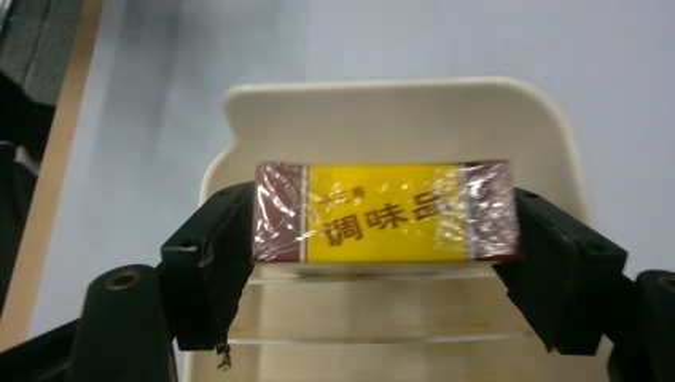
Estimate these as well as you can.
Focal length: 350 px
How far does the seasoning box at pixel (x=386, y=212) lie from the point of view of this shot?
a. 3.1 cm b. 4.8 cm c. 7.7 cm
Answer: c
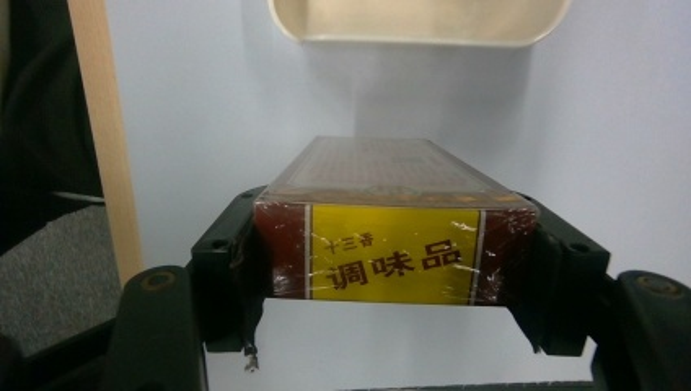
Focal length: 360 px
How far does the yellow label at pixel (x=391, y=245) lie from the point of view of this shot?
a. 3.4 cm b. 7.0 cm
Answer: b
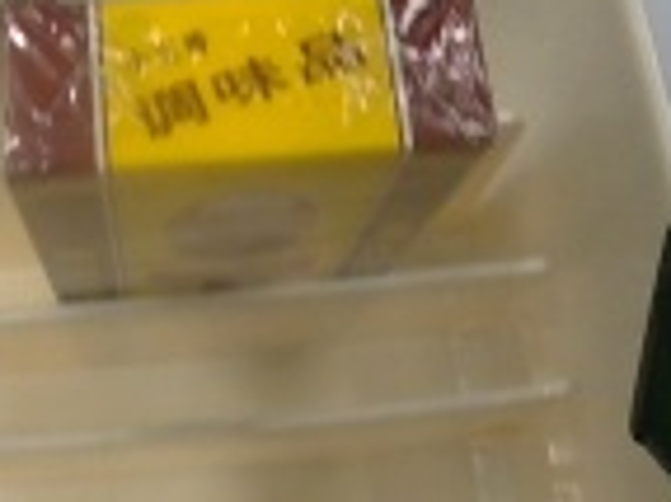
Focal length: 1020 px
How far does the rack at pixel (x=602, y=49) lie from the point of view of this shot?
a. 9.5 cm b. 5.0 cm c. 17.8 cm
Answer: c
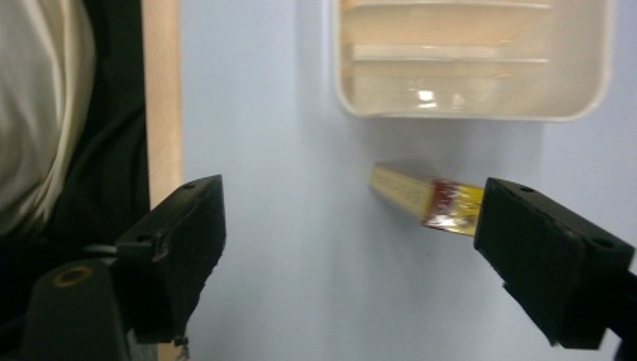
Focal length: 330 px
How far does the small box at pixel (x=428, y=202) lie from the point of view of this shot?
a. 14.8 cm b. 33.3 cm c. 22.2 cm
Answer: a
